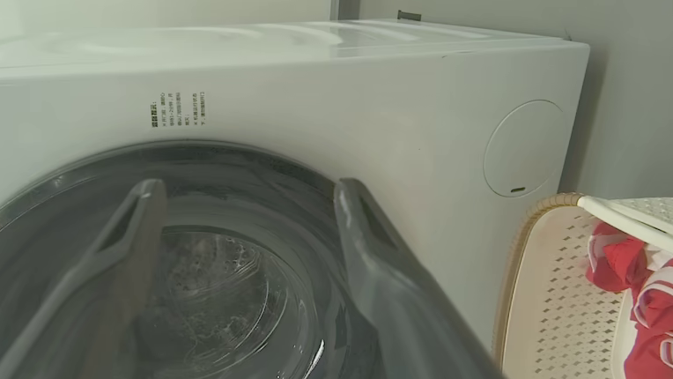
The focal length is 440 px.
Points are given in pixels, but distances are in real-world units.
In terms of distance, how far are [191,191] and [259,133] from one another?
81 millimetres

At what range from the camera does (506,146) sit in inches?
19.18

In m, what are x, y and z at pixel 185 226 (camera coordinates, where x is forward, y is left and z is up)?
(0.402, 0.144, -0.036)

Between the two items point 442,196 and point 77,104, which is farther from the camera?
point 442,196

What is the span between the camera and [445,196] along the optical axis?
482mm

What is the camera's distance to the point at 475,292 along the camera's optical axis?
54.7 cm

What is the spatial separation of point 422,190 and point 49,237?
0.362 m

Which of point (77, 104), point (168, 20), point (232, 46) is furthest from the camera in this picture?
point (168, 20)

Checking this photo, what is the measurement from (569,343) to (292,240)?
0.327 meters

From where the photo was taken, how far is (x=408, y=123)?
1.430ft

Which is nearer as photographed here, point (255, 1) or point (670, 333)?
point (670, 333)

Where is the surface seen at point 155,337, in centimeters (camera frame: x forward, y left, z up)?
(48.4, 21.0, -17.3)

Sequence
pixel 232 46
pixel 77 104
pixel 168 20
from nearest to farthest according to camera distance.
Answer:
pixel 77 104 → pixel 232 46 → pixel 168 20

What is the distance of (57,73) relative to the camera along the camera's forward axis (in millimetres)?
315

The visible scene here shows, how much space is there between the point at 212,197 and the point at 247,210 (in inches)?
1.38

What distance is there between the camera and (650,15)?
468 mm

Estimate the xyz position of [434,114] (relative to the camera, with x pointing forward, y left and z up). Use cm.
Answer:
(44.3, -9.5, 7.4)

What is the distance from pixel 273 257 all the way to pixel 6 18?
806mm

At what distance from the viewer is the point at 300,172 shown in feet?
1.286

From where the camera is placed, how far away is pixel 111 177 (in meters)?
0.342

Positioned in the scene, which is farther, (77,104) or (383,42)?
(383,42)

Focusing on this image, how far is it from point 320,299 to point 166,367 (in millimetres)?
214

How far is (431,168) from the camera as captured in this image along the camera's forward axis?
46.3cm
